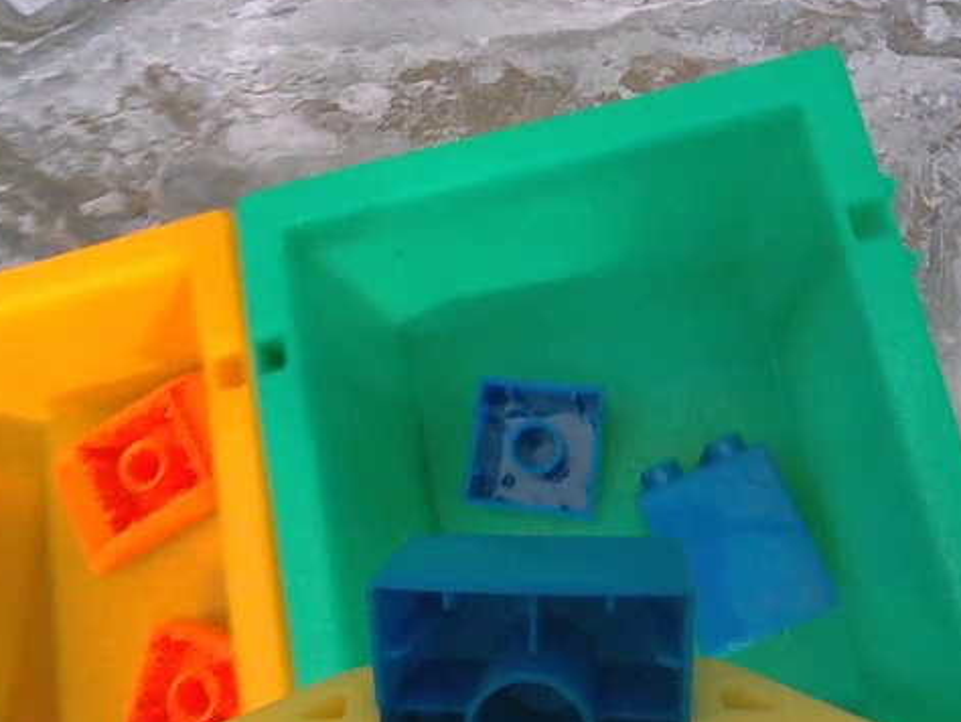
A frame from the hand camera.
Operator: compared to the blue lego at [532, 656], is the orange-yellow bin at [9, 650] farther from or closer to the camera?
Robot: farther
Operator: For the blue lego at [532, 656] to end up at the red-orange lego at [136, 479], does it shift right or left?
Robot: left
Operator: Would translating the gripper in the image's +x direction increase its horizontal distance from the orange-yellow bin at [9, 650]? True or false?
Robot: true
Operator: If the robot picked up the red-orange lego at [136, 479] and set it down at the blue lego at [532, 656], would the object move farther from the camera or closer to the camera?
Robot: closer
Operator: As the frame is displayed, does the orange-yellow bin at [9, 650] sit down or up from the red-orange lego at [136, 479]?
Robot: down
